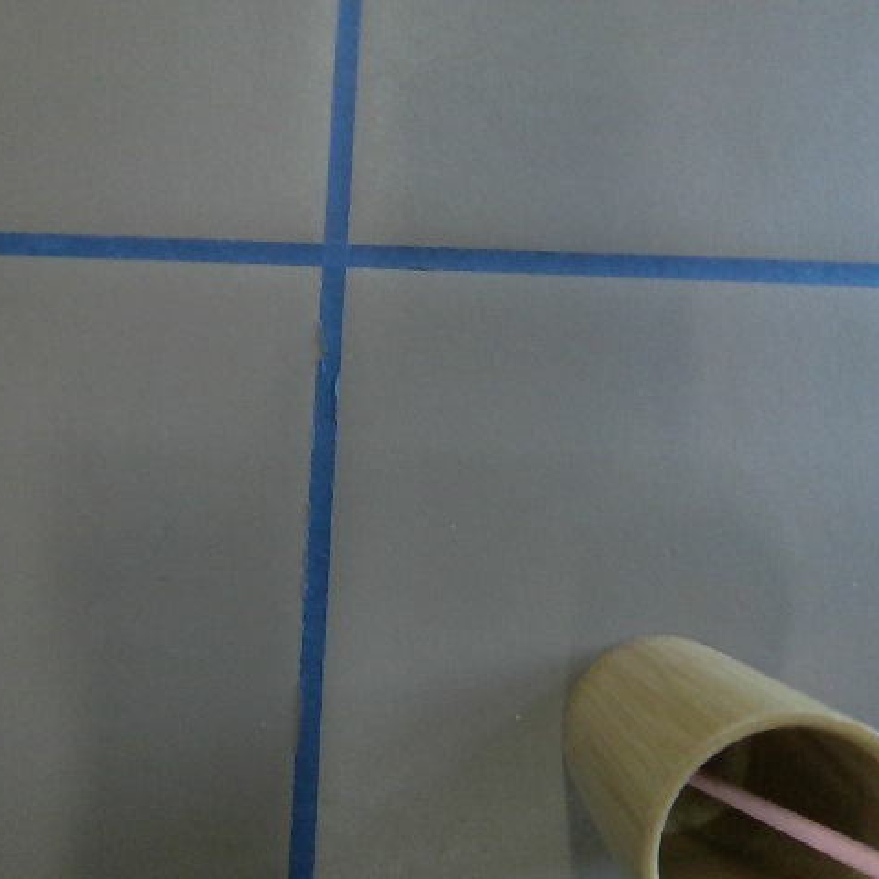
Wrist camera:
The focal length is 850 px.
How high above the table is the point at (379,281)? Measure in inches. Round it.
It's 0 in up.
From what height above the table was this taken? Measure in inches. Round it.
The camera is at 14 in.
